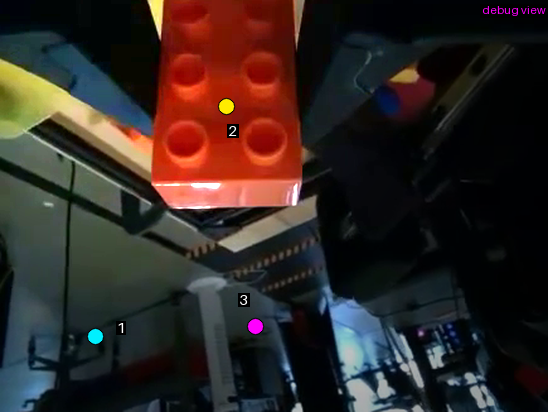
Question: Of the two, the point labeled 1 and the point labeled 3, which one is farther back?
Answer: The point labeled 3.

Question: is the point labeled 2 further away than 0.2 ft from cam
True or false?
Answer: True.

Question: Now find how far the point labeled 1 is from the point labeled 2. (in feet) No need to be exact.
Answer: 13 ft.

